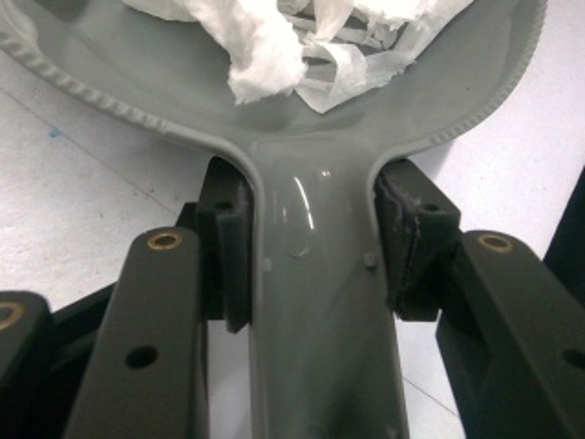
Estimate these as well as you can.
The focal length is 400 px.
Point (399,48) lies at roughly 4.6 inches from the camera.
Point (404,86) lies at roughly 4.8 inches from the camera.
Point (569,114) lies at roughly 6.6 inches from the camera.
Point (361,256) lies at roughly 3.7 inches from the camera.
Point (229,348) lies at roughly 4.4 inches from the camera.
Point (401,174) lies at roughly 3.8 inches from the camera.
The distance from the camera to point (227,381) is 4.3 inches.
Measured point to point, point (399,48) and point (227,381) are 4.3 inches apart.
